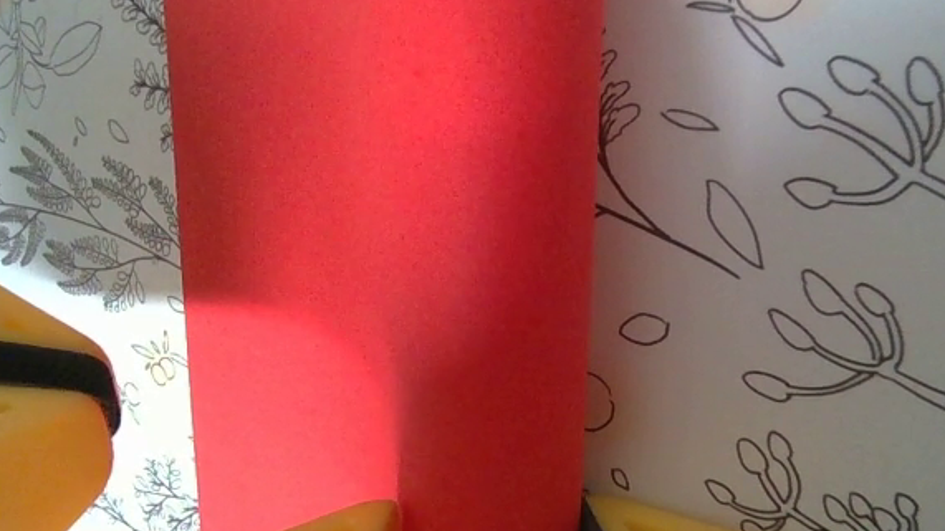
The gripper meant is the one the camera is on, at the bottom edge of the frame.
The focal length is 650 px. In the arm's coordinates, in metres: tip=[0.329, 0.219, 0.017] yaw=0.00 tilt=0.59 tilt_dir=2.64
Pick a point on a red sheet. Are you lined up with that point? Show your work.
Red sheet: at (384, 48)
Where the gripper would land: (491, 526)
Error right in the image ~ -0.014 m
Error up in the image ~ 0.067 m
Image right, in the arm's axes = (cos(yaw), sin(yaw)) = (cos(0.00), sin(0.00)) = (1.000, 0.000)
Image up, in the arm's axes = (-sin(yaw), cos(yaw)) = (0.000, 1.000)
Move = error right * image right + error up * image up = -0.014 * (1.000, 0.000) + 0.067 * (0.000, 1.000) = (-0.014, 0.067) m
New position = tip + move = (0.329, 0.219) + (-0.014, 0.067) = (0.315, 0.286) m
Distance to move = sqrt((-0.014)**2 + 0.067**2) = 0.068 m
Lined up (within 0.02 m)? 0.068 >= 0.02, so no
